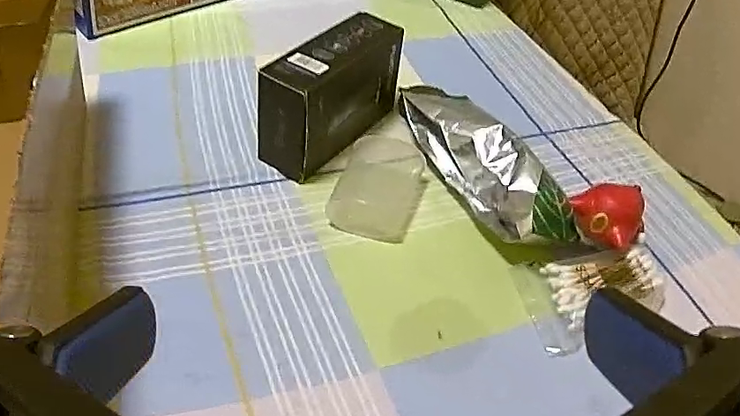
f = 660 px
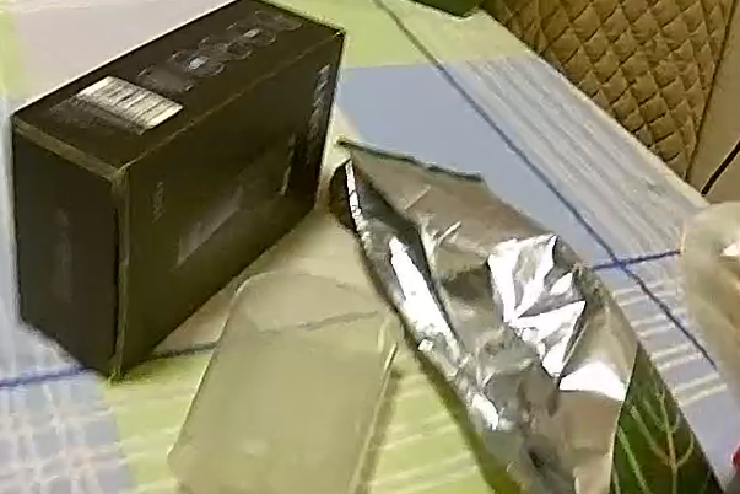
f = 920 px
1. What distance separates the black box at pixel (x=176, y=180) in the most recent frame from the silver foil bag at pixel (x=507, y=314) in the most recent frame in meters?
0.112
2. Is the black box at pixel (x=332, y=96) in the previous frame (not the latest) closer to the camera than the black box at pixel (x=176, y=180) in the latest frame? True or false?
false
